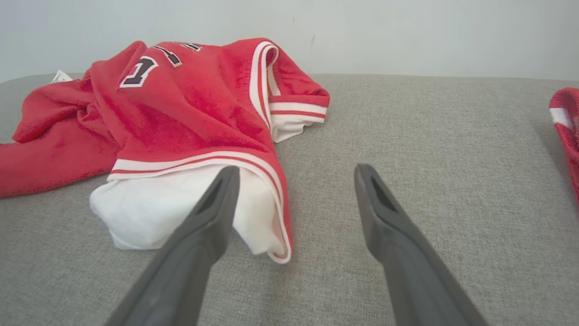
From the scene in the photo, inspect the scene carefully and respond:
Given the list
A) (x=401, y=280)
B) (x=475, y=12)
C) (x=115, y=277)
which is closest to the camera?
(x=401, y=280)

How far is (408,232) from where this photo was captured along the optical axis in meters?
0.077

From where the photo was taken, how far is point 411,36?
44.9 centimetres

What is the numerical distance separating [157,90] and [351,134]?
0.149 metres

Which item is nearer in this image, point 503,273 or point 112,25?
point 503,273

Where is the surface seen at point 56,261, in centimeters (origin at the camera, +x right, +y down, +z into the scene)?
(-14.8, 6.2, 18.7)

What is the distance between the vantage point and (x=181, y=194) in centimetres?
15.9

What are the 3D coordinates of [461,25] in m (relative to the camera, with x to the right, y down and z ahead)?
(0.258, -0.207, 0.419)

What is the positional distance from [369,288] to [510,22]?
46.0 centimetres

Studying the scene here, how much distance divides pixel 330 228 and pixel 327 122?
0.115 meters

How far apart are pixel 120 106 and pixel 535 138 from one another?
314 millimetres

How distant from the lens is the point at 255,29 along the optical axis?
51.7 cm

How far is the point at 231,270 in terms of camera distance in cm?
16.5

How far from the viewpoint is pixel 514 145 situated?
0.211m

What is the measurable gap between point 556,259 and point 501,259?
29 mm

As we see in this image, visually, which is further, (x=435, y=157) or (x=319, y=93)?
(x=319, y=93)

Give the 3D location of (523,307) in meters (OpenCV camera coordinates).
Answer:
(0.113, 0.070, 0.129)

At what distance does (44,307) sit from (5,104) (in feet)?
1.108

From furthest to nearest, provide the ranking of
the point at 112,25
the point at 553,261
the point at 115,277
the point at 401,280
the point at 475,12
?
the point at 112,25 > the point at 475,12 > the point at 115,277 > the point at 553,261 > the point at 401,280

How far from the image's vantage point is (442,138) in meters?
0.227

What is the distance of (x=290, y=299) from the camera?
0.150m

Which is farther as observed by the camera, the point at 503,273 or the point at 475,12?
the point at 475,12

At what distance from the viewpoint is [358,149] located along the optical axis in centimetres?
22.9
